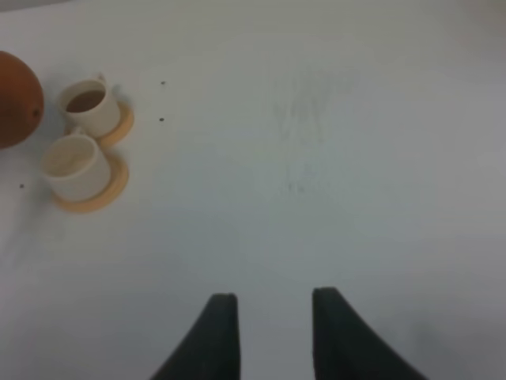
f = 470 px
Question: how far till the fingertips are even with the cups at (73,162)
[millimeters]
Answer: 366 mm forward.

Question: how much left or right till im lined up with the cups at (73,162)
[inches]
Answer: Roughly 7.3 in to the left for the cups at (73,162).

